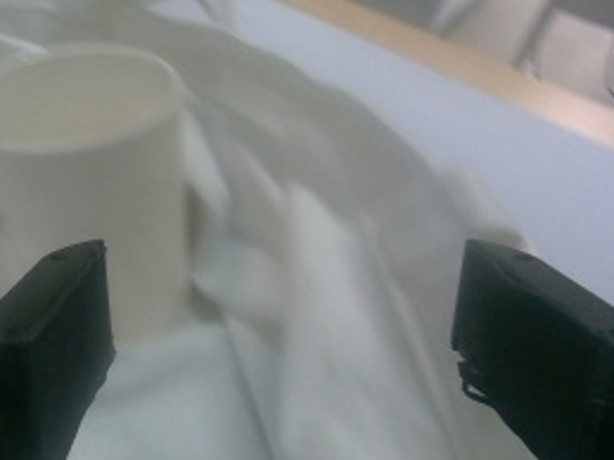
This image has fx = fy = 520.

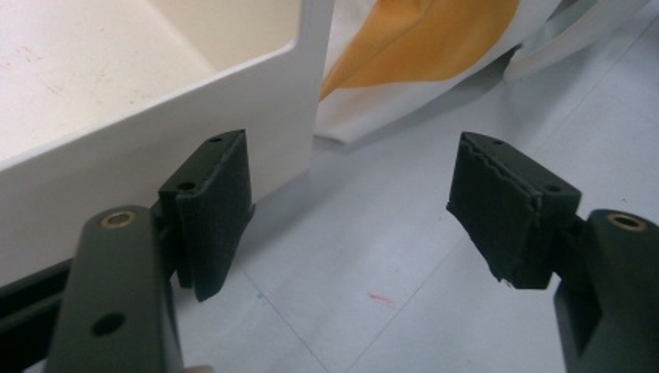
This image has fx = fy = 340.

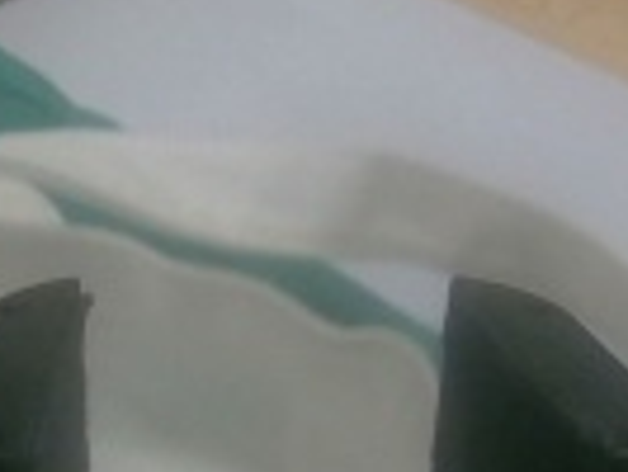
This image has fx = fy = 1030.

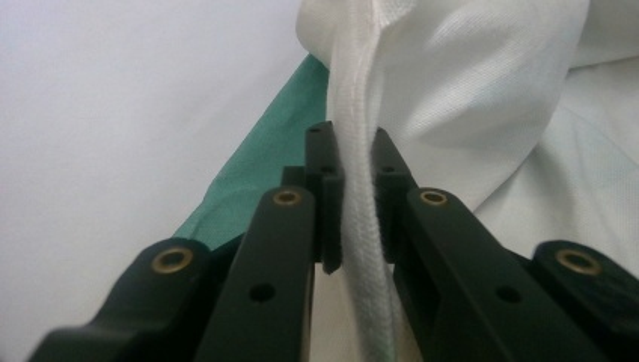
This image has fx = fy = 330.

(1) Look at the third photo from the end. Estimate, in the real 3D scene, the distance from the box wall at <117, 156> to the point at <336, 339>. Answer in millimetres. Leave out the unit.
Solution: 114
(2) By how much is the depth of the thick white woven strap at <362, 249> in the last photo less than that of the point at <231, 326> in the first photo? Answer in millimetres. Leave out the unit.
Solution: 133
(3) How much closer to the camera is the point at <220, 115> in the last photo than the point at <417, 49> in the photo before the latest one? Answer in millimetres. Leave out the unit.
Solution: 196
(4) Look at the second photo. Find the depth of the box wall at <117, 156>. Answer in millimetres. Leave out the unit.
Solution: 97
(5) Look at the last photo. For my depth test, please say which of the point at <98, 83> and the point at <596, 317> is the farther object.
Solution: point at <98, 83>
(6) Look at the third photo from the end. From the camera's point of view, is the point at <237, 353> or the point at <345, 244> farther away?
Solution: point at <345, 244>
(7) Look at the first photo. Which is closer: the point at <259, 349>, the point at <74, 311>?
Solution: point at <74, 311>
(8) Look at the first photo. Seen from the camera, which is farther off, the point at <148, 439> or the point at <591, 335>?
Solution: point at <148, 439>
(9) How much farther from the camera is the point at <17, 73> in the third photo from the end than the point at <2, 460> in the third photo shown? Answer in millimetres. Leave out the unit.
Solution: 130
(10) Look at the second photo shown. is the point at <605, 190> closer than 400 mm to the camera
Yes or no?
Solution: yes
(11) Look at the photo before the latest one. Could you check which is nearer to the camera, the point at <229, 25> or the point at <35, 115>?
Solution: point at <35, 115>
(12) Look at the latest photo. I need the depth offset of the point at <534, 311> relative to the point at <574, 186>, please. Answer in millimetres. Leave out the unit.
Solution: -119
